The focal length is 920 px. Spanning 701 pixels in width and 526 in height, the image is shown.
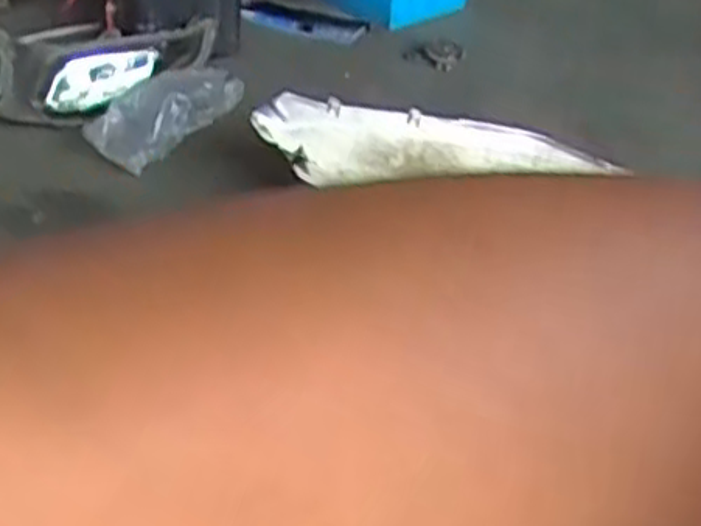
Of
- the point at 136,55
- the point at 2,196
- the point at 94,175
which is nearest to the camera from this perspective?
the point at 2,196

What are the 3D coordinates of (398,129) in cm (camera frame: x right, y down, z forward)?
(5.9, -16.1, 112.2)

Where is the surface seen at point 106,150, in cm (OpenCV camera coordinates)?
(-31.4, -14.5, 118.9)

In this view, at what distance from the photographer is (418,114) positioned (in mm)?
1137

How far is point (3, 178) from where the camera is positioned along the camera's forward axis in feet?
3.55

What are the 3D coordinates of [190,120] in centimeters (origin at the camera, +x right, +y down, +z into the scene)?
(-20.7, -18.4, 119.2)

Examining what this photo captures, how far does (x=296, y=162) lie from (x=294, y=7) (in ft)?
2.37

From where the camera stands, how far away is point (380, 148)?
44.00 inches

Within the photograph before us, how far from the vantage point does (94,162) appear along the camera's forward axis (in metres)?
1.19

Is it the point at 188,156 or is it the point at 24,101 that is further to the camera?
the point at 24,101

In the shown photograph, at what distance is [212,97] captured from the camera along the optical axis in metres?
1.24

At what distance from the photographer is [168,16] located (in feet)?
4.59

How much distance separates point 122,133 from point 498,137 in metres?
0.48

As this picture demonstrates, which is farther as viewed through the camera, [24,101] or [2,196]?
[24,101]

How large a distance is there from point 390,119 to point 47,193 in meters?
0.46

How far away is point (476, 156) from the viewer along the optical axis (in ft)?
3.83

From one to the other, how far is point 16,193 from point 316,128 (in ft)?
1.18

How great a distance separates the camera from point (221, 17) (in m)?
1.49

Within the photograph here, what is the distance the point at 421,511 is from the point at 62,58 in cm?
123.7

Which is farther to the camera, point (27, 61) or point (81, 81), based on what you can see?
point (81, 81)

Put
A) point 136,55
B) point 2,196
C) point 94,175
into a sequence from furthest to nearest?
point 136,55 → point 94,175 → point 2,196

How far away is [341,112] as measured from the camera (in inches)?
43.21

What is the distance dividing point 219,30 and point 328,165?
489 millimetres
